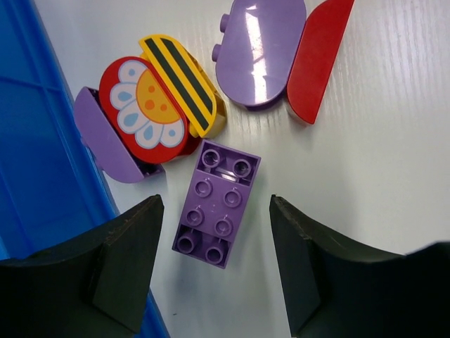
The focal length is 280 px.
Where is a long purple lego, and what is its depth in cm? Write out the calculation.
Position in the image: (255, 55)
Edges: (223, 39), (293, 59)
Size in pixels = sqrt((293 - 223)^2 + (59 - 39)^2) = 73 px
Actual size ≈ 3.7 cm
Depth = focal length * actual size / size in pixels = 280 * 3.7 / 73 = 14.2 cm
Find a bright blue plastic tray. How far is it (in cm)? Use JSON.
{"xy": [55, 196], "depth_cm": 15.0}
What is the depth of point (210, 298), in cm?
19.1
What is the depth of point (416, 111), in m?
0.157
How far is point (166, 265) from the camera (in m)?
0.194
